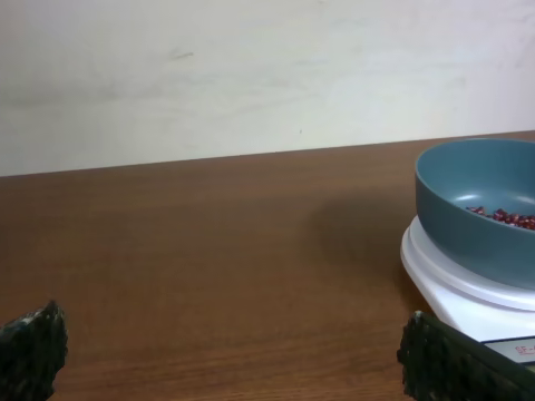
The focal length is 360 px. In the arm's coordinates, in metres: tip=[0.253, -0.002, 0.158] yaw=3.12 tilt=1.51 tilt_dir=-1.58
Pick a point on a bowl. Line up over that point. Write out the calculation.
Bowl: at (507, 206)
Going straight down, the gripper lands: below the image
Gap right in the image ≈ 0.255 m
Gap up in the image ≈ 0.244 m
Image right, in the arm's axes = (cos(yaw), sin(yaw)) = (cos(3.12), sin(3.12)) = (-1.000, 0.022)
Image up, in the arm's axes = (-sin(yaw), cos(yaw)) = (-0.022, -1.000)
Move = gap right × image right + gap up × image up = 0.255 × (-1.000, 0.022) + 0.244 × (-0.022, -1.000) = (-0.260, -0.238) m
Goal = tip + move = (0.253, -0.002) + (-0.260, -0.238) = (-0.007, -0.240) m
Length of the move = √((-0.260)² + (-0.238)²) = 0.352 m
Lined up before the move (within 0.02 m)? 0.352 ≥ 0.02, so no
